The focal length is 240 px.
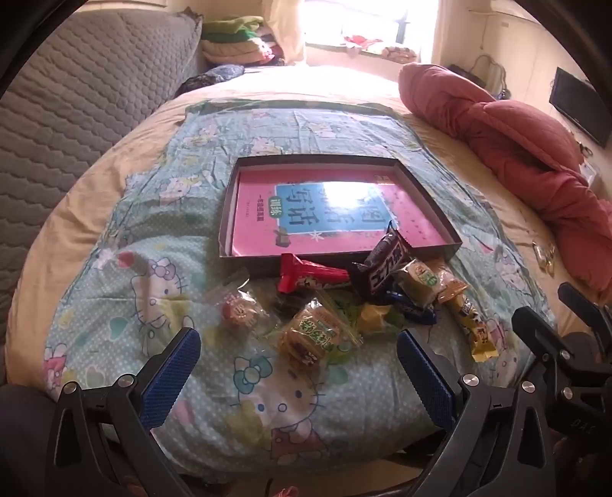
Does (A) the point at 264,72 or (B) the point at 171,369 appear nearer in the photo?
(B) the point at 171,369

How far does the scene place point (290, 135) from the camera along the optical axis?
49.1 centimetres

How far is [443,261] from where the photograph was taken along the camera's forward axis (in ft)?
0.882

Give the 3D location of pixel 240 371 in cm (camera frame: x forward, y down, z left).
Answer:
(18.3, 9.4, 5.3)

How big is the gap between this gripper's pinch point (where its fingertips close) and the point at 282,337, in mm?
65

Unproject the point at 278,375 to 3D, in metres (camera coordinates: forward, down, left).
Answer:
(0.185, 0.097, 0.019)

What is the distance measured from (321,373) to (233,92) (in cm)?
100.8

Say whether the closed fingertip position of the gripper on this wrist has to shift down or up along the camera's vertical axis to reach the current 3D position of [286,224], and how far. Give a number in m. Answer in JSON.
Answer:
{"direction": "up", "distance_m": 0.083}

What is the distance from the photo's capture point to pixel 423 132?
625mm

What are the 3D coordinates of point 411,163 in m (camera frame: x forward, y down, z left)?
(0.468, -0.228, -0.253)

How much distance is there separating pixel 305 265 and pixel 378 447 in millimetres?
190

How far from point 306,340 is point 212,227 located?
0.665 ft

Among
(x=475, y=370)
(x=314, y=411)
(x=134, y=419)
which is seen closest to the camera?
(x=134, y=419)

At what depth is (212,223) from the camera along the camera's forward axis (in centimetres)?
30.3

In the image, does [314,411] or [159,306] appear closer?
[314,411]

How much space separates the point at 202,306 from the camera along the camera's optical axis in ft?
0.707

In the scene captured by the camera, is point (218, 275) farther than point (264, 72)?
No

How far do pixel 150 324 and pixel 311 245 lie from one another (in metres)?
0.204

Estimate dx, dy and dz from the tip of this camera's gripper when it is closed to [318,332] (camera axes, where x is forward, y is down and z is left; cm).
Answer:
(5.9, 2.3, -1.5)

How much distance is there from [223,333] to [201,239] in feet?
0.457

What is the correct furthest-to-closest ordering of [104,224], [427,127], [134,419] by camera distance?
[427,127] > [104,224] > [134,419]

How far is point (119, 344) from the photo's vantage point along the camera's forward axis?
0.600 ft

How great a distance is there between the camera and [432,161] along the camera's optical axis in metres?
0.489

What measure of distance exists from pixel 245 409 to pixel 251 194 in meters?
0.289

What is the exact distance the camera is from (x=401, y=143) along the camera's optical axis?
1.745ft

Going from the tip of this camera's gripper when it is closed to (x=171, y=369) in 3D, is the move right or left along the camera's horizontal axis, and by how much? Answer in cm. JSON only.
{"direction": "left", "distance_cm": 4.9}

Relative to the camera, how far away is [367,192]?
366 mm
